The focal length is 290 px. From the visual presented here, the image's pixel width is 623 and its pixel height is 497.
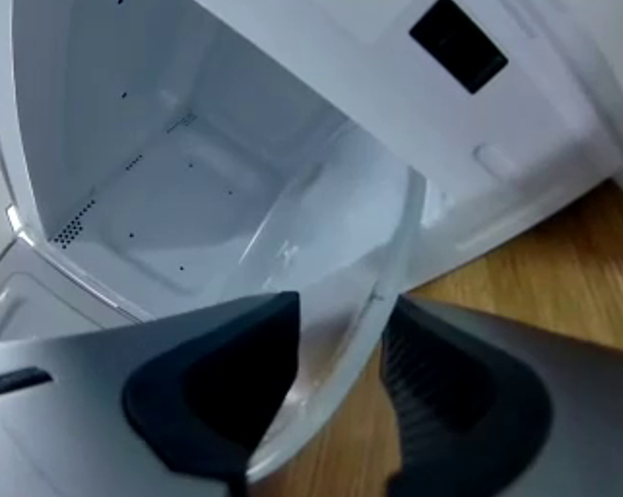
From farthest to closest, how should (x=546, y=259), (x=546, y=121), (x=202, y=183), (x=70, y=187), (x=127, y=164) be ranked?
(x=202, y=183) → (x=127, y=164) → (x=70, y=187) → (x=546, y=259) → (x=546, y=121)

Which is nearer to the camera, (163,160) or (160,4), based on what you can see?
(160,4)

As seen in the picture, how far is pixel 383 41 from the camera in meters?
0.05

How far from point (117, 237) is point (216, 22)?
24.9 centimetres

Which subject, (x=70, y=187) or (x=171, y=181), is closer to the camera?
(x=70, y=187)

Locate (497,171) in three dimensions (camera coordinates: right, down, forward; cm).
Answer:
(5.1, -1.9, 7.0)

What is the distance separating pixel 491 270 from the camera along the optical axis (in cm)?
11.4

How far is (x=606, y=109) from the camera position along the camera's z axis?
0.05 meters

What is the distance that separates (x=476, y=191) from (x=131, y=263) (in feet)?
1.00

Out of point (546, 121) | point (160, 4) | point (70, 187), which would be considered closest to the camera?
point (546, 121)

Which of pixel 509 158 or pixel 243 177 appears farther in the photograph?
pixel 243 177

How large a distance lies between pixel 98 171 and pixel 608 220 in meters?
0.37

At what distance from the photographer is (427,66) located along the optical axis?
5.2 cm

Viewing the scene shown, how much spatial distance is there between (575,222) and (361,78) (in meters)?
0.09

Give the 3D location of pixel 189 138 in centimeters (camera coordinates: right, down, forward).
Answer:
(-16.9, -13.9, 36.5)

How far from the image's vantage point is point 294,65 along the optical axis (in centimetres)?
6.0

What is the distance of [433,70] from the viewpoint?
5.3 cm

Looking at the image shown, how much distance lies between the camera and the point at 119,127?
25.2cm

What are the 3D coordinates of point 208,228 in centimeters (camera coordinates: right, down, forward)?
(-12.3, -2.1, 35.0)

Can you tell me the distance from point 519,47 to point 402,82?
28 millimetres

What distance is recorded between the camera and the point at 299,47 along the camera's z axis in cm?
5.6

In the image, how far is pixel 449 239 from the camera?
0.10 metres
